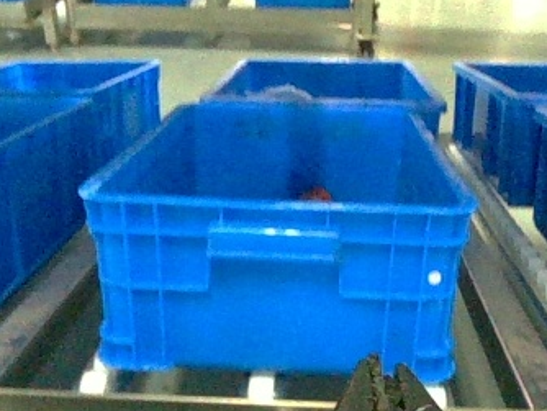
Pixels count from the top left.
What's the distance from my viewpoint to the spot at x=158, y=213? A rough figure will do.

21 inches.

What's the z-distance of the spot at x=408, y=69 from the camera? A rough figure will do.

49 inches.

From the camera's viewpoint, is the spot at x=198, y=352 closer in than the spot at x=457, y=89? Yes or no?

Yes.

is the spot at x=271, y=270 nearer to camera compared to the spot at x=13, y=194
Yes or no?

Yes.

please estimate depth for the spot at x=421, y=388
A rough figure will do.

4 inches.

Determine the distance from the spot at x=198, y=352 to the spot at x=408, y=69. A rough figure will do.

33 inches.

